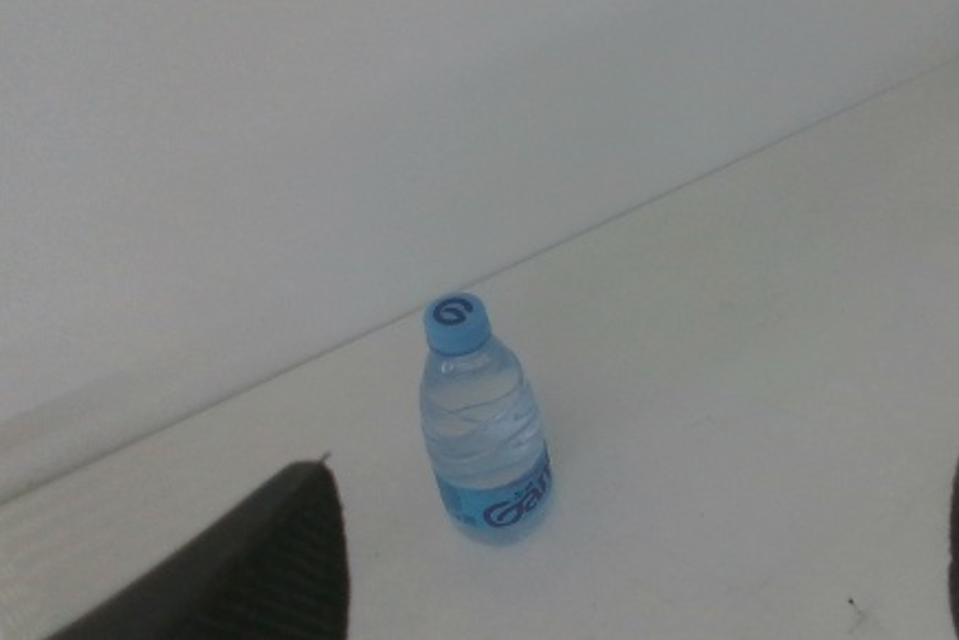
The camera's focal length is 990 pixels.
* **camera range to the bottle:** 509 millimetres
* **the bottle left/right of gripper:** left
